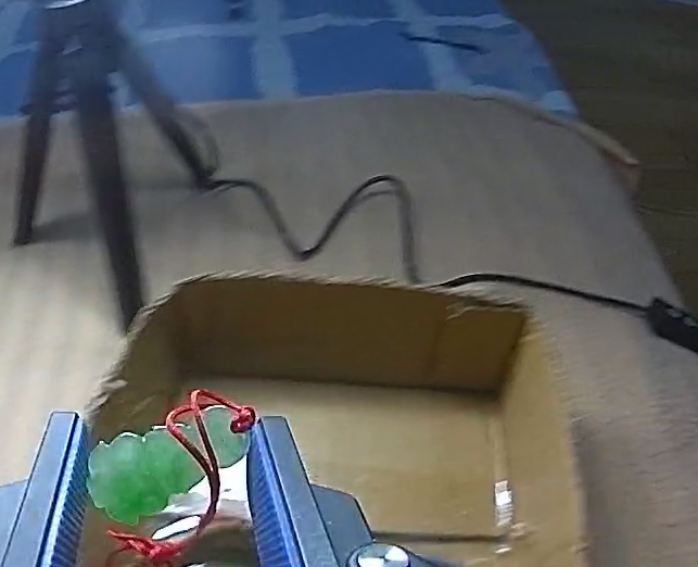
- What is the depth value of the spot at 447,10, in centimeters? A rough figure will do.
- From the viewpoint of this photo, the spot at 447,10 is 67 cm away.
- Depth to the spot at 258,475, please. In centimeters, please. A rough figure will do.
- Relative to the camera, the spot at 258,475 sits at a depth of 11 cm.
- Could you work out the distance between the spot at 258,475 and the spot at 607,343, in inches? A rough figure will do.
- The straight-line distance between the spot at 258,475 and the spot at 607,343 is 12 in.
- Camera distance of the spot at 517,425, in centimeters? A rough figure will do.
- The range from the camera to the spot at 517,425 is 29 cm.
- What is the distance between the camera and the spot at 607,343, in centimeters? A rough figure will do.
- In camera coordinates, the spot at 607,343 has a depth of 36 cm.
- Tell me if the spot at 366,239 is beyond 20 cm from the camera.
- yes
